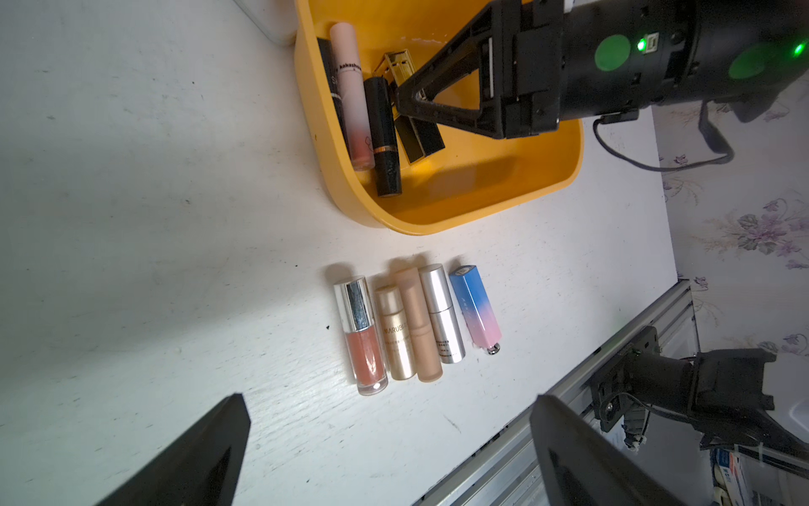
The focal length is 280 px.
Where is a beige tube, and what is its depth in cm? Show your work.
Position in the image: (425, 348)
Edge pixels: (404, 270), (432, 381)
Apparent size = √((432 − 404)² + (381 − 270)²) = 114 px
True size ≈ 8.3 cm
Distance from the camera = focal length × true size / apparent size = 280 × 8.3 / 114 = 20.4 cm
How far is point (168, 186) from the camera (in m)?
0.157
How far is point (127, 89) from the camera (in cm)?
15.1
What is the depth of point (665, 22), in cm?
13.8
